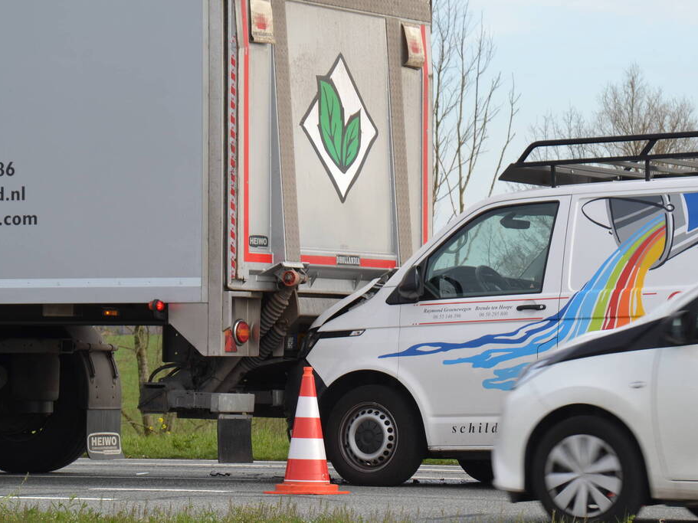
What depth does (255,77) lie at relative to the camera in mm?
21721

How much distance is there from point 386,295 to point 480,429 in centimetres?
172

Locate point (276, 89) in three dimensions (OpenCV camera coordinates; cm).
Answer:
(-57, -136, 2197)

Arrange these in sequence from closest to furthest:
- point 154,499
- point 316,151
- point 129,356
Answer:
point 154,499 < point 316,151 < point 129,356

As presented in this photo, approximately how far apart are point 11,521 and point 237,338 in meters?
7.17

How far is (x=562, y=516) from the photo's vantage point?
1448 centimetres

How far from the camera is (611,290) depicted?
1888cm

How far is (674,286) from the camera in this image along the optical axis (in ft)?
60.5

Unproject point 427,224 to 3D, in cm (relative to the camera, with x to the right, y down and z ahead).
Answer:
(69, -32, 2436)

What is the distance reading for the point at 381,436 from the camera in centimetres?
2062

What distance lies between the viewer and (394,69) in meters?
23.9

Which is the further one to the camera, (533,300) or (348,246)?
(348,246)

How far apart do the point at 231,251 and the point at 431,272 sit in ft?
5.20

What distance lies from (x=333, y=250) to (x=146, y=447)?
10463 millimetres

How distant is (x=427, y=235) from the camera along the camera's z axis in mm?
24295

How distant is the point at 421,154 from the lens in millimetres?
24248

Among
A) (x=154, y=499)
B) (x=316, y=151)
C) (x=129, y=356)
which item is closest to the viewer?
(x=154, y=499)

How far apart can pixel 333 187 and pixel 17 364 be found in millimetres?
3418

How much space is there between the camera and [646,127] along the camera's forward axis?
68789 mm

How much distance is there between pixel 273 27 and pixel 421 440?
12.1 ft

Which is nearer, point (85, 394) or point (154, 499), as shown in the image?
point (154, 499)

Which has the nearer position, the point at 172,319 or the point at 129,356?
the point at 172,319

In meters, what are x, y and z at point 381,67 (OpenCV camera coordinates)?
(0.28, -1.65, 23.72)
